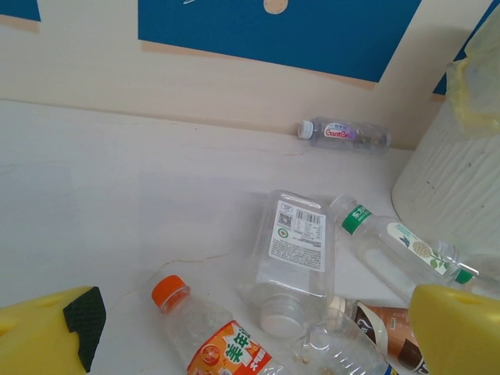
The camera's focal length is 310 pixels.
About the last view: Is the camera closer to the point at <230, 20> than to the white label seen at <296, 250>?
no
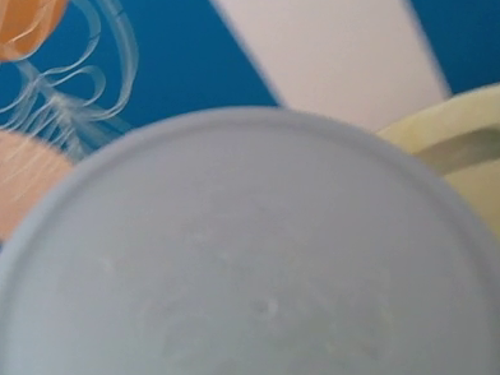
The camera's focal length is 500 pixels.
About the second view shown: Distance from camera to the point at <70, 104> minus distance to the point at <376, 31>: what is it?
approximately 2.8 inches
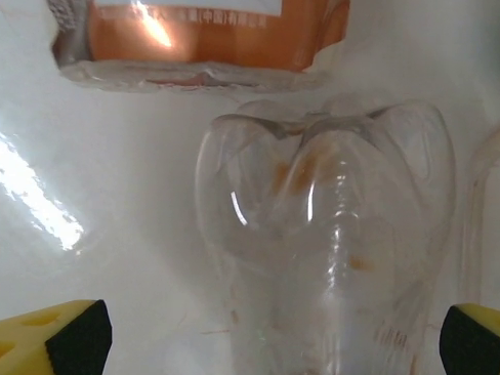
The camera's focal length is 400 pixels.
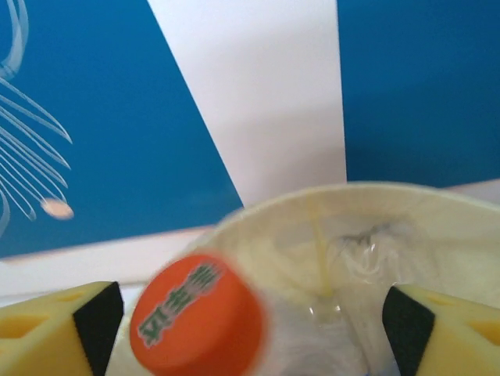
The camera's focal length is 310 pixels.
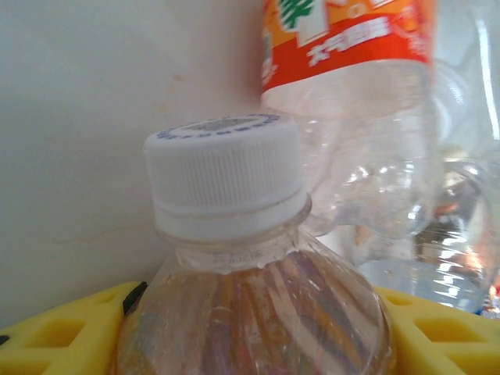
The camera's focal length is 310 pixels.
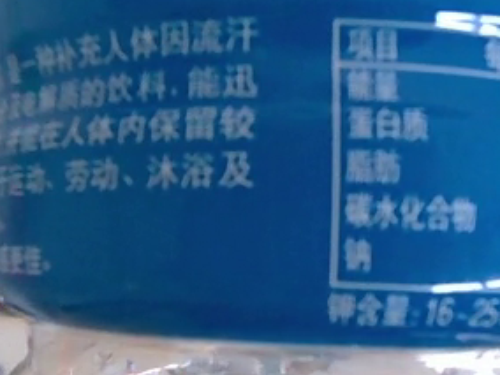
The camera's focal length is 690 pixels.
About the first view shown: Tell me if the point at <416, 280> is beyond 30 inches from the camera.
no
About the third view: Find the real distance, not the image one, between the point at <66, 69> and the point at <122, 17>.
approximately 0.8 inches
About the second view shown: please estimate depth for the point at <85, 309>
approximately 2.5 inches
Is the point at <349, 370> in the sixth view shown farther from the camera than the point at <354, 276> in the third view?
no
